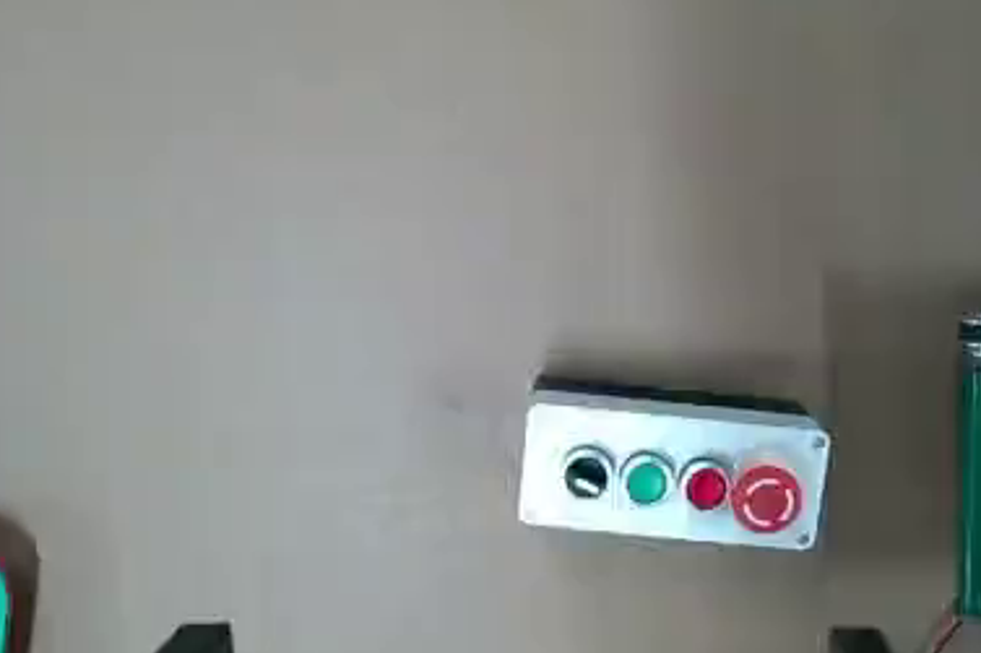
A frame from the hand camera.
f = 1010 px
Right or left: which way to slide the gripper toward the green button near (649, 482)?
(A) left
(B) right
B
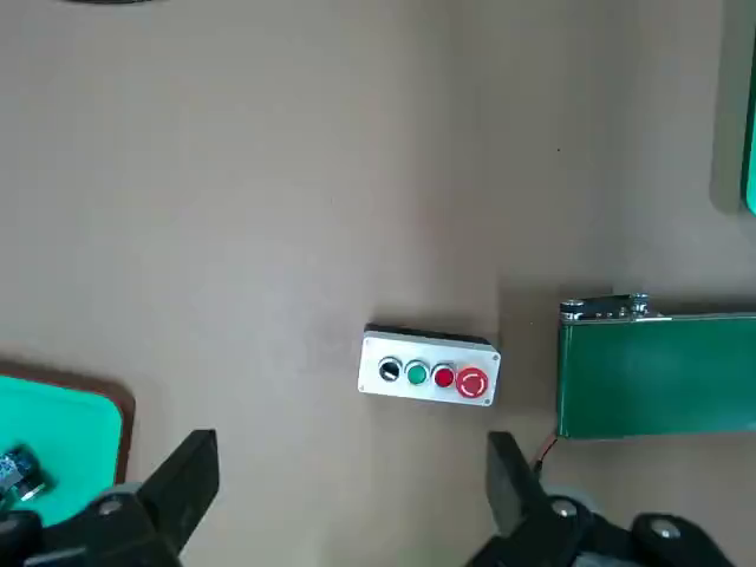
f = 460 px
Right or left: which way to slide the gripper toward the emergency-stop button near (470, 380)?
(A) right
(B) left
A
